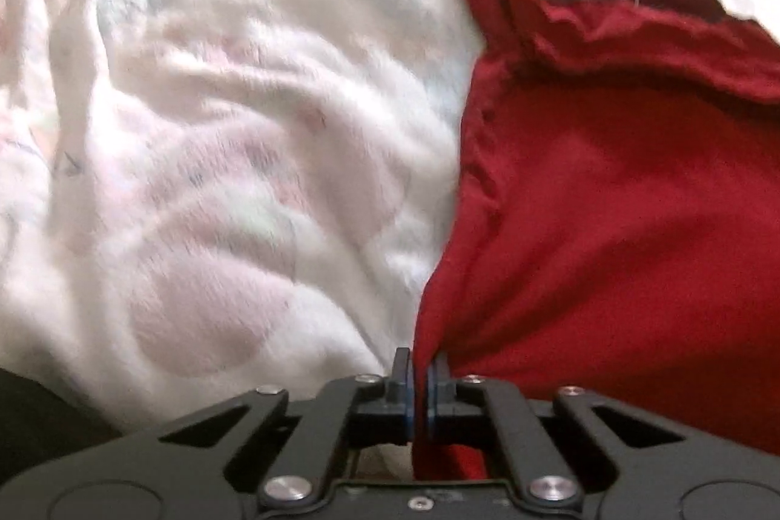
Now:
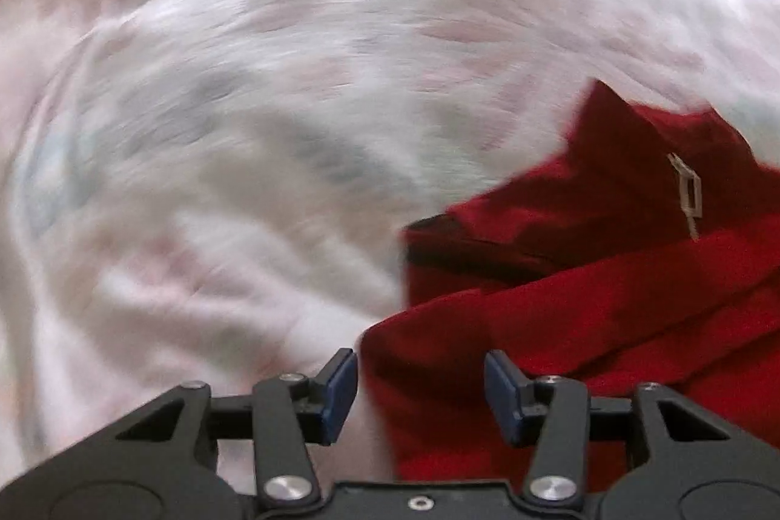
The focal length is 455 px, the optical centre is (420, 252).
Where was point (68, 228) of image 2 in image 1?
[139, 25]
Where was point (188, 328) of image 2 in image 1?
[246, 85]
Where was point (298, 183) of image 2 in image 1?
[357, 13]
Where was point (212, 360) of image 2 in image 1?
[262, 106]
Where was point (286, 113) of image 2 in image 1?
out of view
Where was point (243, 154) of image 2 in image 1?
out of view
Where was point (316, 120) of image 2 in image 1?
out of view
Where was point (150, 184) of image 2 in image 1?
out of view
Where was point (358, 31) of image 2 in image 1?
out of view
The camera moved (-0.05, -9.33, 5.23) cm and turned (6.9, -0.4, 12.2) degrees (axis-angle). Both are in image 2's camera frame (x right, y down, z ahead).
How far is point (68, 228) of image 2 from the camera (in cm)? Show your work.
In image 1: (139, 25)
Lens distortion: too large to triangulate
Depth: about 30.2 cm
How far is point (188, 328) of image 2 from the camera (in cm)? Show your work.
In image 1: (246, 85)
Lens distortion: too large to triangulate
Depth: about 22.8 cm
